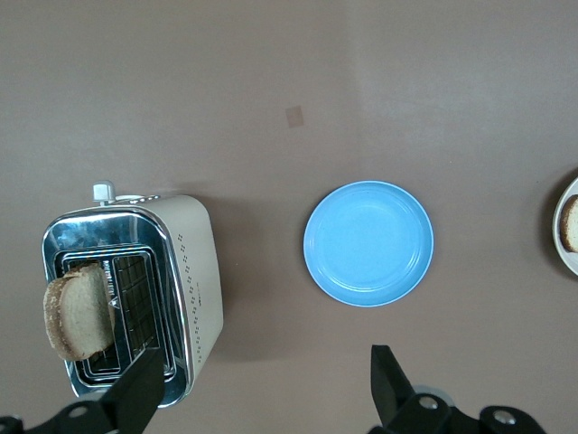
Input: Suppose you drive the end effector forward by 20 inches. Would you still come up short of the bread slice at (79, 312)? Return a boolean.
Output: False
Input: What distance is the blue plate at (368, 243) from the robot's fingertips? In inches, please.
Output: 16.1 inches in a straight line.
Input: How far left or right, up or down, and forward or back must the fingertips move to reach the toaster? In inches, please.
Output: Looks like 5.7 inches to the left, 0.7 inches up and 8.7 inches forward.
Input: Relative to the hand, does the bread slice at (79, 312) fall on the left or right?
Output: Left, I think.
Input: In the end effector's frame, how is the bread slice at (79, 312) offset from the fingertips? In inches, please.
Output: In the end effector's own frame, reaching the bread slice at (79, 312) takes a move of 8.7 inches to the left, 2.2 inches down and 8.1 inches forward.
